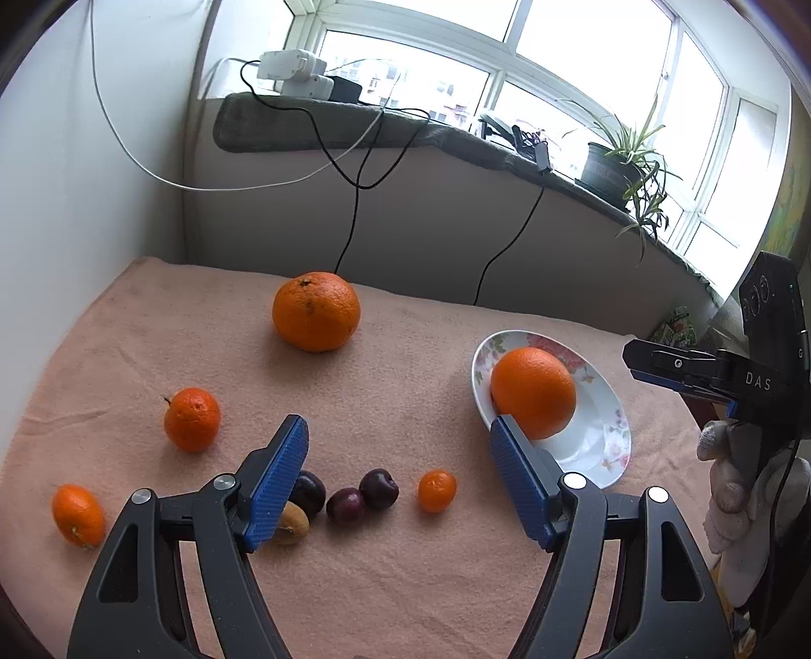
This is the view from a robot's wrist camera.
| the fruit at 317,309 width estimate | 7 centimeters |
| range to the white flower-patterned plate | 24 centimeters |
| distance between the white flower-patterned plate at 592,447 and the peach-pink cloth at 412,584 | 20 centimeters |
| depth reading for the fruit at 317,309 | 23 centimeters |
